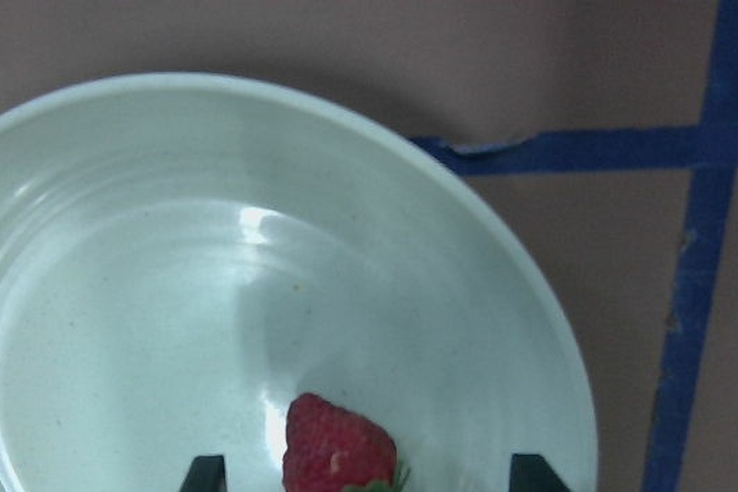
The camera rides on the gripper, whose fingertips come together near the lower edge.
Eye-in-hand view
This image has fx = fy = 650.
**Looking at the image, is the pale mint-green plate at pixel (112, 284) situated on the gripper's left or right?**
left

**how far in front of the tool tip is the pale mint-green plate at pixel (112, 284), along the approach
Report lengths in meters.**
around 0.026 m

